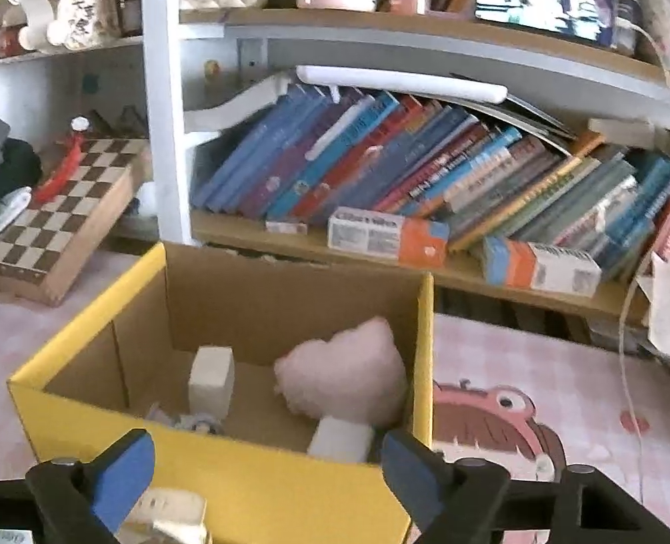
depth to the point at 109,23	58.9 centimeters
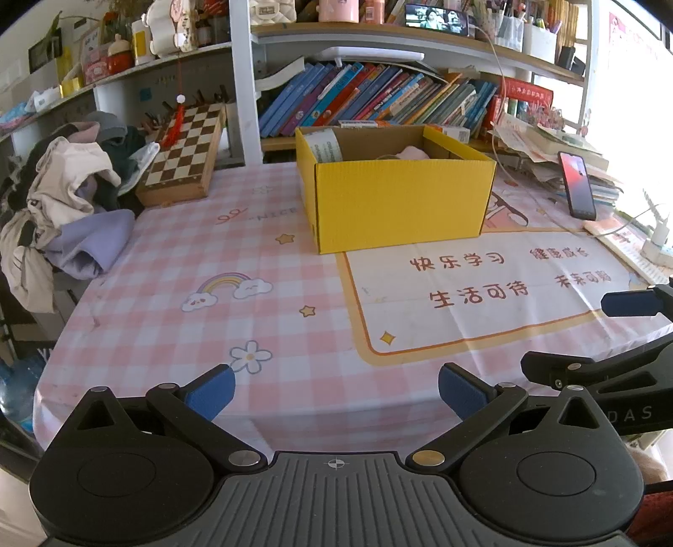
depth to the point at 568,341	27.5 centimeters
